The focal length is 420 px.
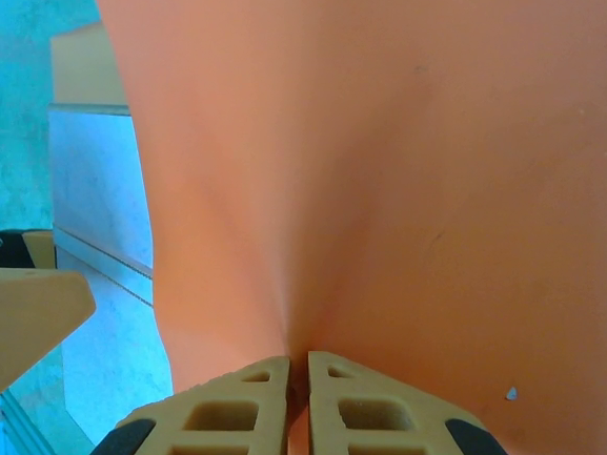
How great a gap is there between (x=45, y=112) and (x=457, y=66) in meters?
0.383

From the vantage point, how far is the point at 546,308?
0.077 meters

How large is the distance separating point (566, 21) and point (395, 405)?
70mm

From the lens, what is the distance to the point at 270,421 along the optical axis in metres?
0.064

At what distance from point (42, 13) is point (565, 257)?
413 millimetres

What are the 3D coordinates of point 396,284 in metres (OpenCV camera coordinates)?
(0.020, 0.012, 0.090)

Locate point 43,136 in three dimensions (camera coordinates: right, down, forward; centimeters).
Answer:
(-23.3, -8.2, 36.5)

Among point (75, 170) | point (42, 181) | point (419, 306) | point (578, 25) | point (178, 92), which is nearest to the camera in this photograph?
point (578, 25)

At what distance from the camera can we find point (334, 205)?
0.091 meters

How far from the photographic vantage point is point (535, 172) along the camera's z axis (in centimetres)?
7.4

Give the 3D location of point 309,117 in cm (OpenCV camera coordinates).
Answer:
(0.1, -2.5, 9.3)

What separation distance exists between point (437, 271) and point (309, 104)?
4.6 cm

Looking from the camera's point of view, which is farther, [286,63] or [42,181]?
[42,181]

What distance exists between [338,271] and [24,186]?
1.448 feet

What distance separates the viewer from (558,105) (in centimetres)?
7.1

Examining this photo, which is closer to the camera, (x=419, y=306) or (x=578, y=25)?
(x=578, y=25)

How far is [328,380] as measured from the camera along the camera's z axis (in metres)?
0.077

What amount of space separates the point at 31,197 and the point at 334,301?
0.422m

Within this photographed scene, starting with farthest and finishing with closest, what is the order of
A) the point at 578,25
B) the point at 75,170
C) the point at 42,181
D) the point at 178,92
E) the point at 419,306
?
the point at 42,181 > the point at 75,170 > the point at 178,92 > the point at 419,306 > the point at 578,25

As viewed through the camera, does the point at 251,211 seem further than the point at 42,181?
No

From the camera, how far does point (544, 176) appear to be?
0.074m

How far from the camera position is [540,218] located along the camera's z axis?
0.075m

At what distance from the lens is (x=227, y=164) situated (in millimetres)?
107
